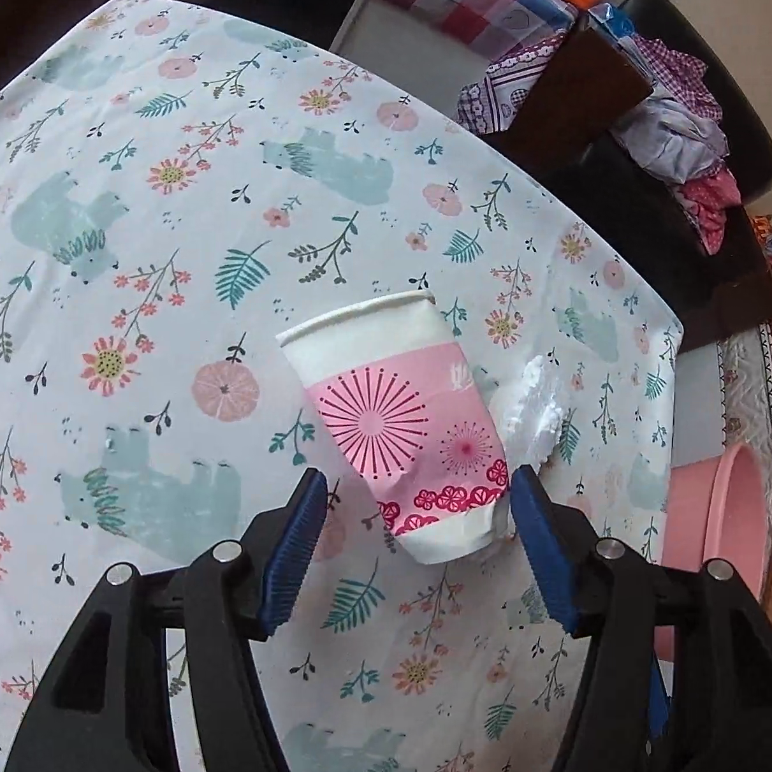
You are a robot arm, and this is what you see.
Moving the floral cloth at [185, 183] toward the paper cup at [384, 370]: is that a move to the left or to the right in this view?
right
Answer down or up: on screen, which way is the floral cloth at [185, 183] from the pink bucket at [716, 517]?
up
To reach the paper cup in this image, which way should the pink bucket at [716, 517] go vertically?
up
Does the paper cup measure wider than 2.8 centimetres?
yes
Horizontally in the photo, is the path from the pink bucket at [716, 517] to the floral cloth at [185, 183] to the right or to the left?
left
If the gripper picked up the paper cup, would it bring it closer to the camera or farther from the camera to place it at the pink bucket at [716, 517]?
farther
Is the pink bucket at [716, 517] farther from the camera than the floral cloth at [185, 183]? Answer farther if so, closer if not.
farther
